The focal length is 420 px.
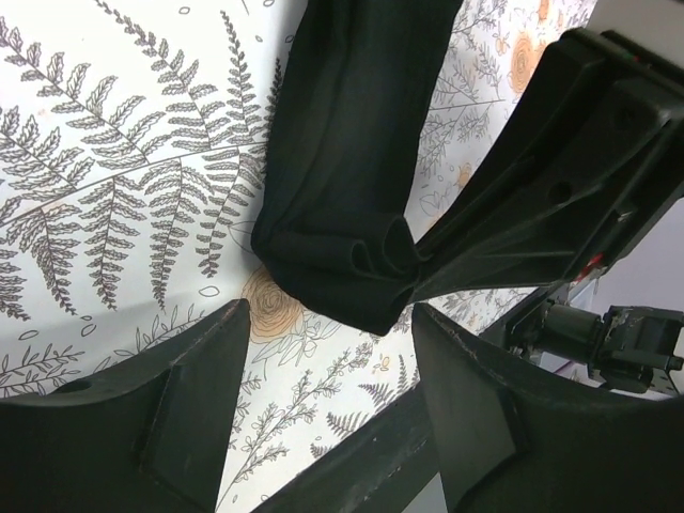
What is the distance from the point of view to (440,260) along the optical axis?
0.191 meters

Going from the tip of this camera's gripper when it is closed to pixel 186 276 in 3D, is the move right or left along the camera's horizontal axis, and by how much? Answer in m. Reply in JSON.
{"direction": "left", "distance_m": 0.056}

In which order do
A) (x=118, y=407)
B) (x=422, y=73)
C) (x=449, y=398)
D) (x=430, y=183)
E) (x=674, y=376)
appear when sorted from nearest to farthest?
(x=118, y=407)
(x=449, y=398)
(x=422, y=73)
(x=430, y=183)
(x=674, y=376)

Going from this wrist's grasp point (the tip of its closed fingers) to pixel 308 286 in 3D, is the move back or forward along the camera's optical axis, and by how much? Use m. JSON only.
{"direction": "forward", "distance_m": 0.019}

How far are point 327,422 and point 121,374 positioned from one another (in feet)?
0.621

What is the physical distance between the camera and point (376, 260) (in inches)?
6.37

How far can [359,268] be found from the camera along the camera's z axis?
0.160 m

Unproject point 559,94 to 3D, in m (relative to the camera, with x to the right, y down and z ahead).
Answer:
(0.089, -0.065, 0.163)

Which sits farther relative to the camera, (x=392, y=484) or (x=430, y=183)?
(x=392, y=484)

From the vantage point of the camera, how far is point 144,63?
0.136 meters

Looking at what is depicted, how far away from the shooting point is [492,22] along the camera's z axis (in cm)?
29.1

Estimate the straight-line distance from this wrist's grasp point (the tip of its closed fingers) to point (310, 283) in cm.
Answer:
2.2

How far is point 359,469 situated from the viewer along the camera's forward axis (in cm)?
29.1

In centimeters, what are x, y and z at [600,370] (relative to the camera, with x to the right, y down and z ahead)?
(28.6, 11.8, 44.4)

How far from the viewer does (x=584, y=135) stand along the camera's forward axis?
0.158 metres

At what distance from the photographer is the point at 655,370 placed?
15.82 inches

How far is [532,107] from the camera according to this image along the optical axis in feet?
0.570

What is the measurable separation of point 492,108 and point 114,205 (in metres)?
0.281

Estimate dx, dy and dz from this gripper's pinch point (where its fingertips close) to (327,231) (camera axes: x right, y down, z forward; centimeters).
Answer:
(-0.1, -3.0, 1.9)

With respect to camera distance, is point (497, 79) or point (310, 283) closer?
point (310, 283)

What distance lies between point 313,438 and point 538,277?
0.154 metres

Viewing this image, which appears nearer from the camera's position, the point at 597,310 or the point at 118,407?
the point at 118,407

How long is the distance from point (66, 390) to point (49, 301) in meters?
0.072

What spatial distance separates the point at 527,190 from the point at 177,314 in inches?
5.97

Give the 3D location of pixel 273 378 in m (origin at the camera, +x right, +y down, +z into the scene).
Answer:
(-0.030, 0.060, 0.211)

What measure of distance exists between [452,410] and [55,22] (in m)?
0.150

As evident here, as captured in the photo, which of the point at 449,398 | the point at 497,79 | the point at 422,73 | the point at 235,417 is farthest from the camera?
the point at 497,79
